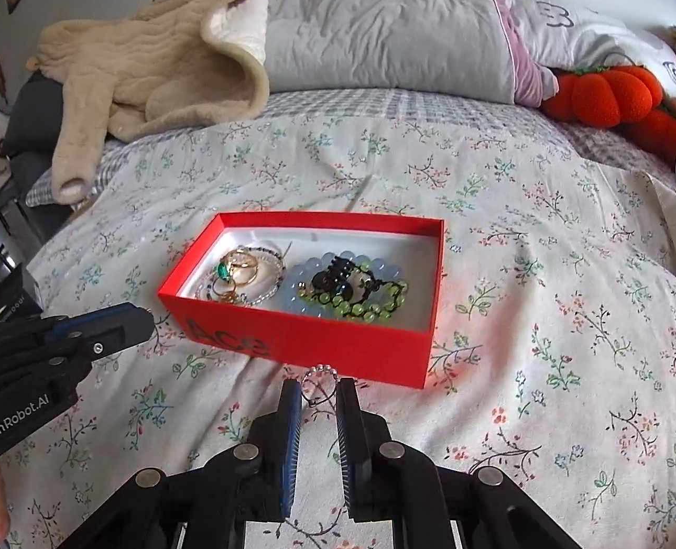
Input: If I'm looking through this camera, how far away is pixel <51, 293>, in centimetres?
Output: 30.3 centimeters.
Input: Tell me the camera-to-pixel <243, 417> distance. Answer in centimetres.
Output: 18.5 centimeters.
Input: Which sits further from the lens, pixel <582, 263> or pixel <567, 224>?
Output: Pixel <567, 224>.
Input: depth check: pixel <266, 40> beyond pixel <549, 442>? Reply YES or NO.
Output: YES.
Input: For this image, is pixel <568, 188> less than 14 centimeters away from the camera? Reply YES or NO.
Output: NO.
